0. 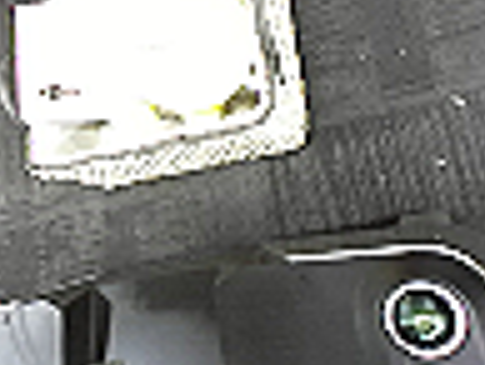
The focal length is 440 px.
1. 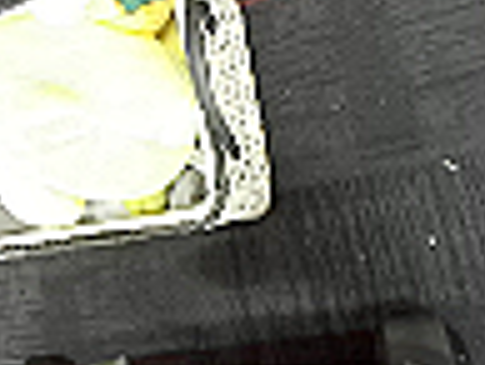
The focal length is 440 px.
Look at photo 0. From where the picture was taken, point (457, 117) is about 0.610 metres away.
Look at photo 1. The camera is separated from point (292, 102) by 0.551 metres.
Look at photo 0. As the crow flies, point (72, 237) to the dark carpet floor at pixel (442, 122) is 0.653 metres.
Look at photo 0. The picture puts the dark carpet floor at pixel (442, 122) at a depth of 0.616 metres.
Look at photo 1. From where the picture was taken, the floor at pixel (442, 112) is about 0.505 metres away.
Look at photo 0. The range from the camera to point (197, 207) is 0.729 metres.
